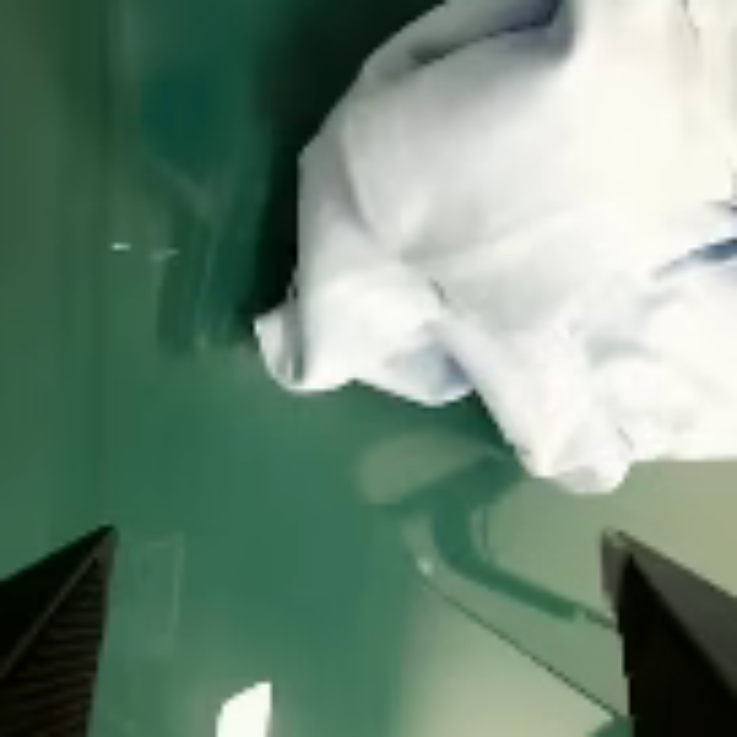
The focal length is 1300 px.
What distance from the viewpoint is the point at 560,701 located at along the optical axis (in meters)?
0.495

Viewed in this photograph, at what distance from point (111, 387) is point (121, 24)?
80 mm

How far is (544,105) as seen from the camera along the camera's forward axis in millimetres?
268

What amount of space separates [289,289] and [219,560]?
76 millimetres

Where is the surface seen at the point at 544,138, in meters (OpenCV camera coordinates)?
(0.037, -0.048, 0.271)

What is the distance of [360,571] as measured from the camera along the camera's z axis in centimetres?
37.9

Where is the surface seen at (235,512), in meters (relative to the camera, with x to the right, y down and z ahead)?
(-0.034, 0.037, 0.334)

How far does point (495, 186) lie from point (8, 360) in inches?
4.27

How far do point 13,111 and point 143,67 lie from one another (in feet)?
0.103

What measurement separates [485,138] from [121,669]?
6.22 inches

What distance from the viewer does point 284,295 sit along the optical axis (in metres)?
0.322

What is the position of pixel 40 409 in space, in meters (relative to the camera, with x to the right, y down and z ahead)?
(-0.071, 0.009, 0.280)

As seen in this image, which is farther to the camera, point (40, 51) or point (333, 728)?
point (333, 728)

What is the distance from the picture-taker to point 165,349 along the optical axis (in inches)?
11.82

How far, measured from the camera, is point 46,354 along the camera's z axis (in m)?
0.277

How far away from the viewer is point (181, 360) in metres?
0.305

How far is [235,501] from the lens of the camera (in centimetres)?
33.3

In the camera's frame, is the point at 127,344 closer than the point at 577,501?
Yes

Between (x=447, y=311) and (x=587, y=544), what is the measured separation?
0.187 metres

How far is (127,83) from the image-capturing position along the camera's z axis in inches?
10.65
